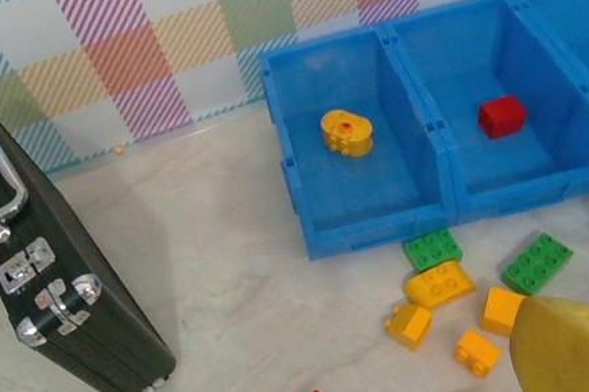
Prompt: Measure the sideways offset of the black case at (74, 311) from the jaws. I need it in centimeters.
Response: 12 centimeters to the left.

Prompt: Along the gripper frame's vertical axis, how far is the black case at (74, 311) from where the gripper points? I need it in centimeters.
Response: 21 centimeters down.

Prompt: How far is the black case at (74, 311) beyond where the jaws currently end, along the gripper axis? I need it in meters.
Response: ~0.21 meters.

